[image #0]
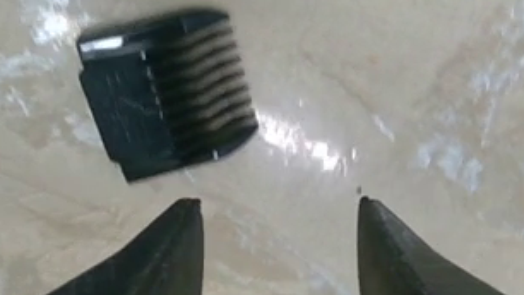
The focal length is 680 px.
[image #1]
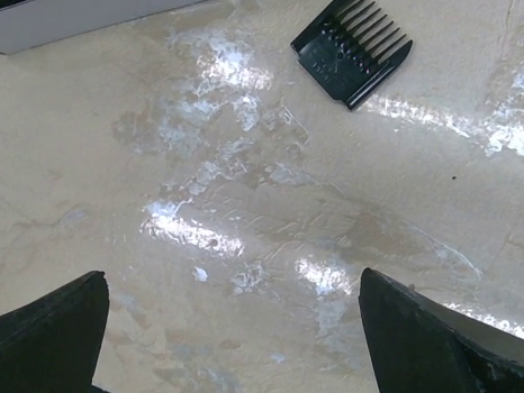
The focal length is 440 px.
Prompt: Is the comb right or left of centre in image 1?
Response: Right

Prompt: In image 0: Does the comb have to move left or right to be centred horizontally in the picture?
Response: Right

